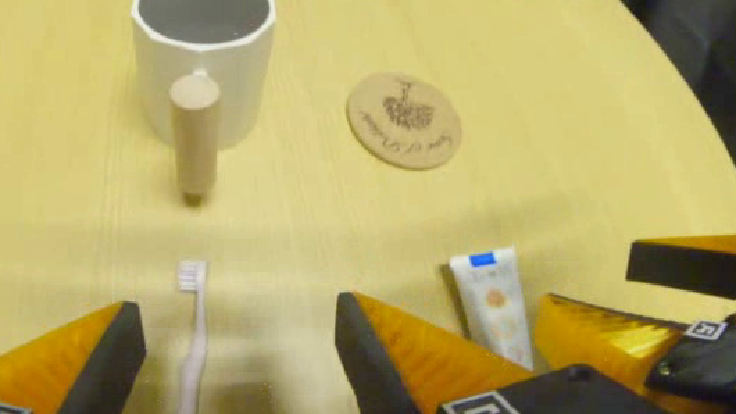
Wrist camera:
Question: In this picture, how far from the camera is the spot at pixel [525, 206]? Use a full sentence.
Answer: Seen from the camera, the spot at pixel [525, 206] lies at a depth of 33.6 centimeters.

Question: Tell me the distance from the camera to the spot at pixel [370, 314]. Use a full sentence.
Answer: The scene depth at the spot at pixel [370, 314] is 14.1 centimeters.

Question: Estimate depth: the spot at pixel [514, 286]. Use a full sentence.
Answer: The spot at pixel [514, 286] has a depth from the camera of 28.5 centimeters.

Question: Check if the spot at pixel [381, 329] is closer to camera than the spot at pixel [272, 300]. True or false?
Answer: True.

Question: If you measured straight from the spot at pixel [517, 300] to the spot at pixel [272, 300] with a ruler, what would you get? Use a full sentence.
Answer: Measured in 3D, the distance from the spot at pixel [517, 300] to the spot at pixel [272, 300] is 15.7 centimeters.

Question: Distance of the spot at pixel [14, 96] from the lens? Use a full sentence.
Answer: The image puts the spot at pixel [14, 96] at a depth of 23.3 centimeters.

Question: How far apart, point to point, are the spot at pixel [381, 329] and the spot at pixel [370, 314]? Use a full sentence.
Answer: The 3D distance between the spot at pixel [381, 329] and the spot at pixel [370, 314] comes to 1.1 centimeters.

